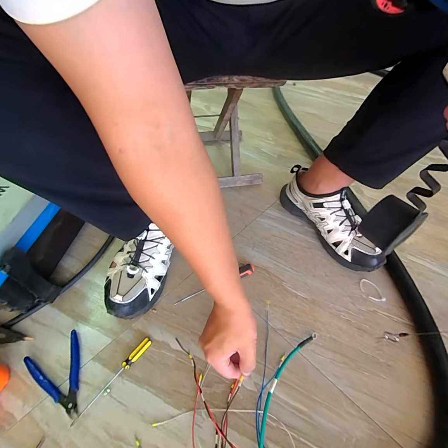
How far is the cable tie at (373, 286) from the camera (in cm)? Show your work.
Edges: (359, 281), (385, 300)
True size across the view ≈ 6.5 cm
Size in pixels = sqrt((385 - 359)^2 + (300 - 281)^2) = 32 px
Focal length ≈ 250 px
Depth = focal length * true size / size in pixels = 250 * 6.5 / 32 = 50.8 cm
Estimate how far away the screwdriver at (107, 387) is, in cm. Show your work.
Edges: (149, 338), (72, 426)
True size across the view ≈ 18.3 cm
Size in pixels = sqrt((149 - 72)^2 + (426 - 338)^2) = 117 px
Depth = focal length * true size / size in pixels = 250 * 18.3 / 117 = 39.1 cm
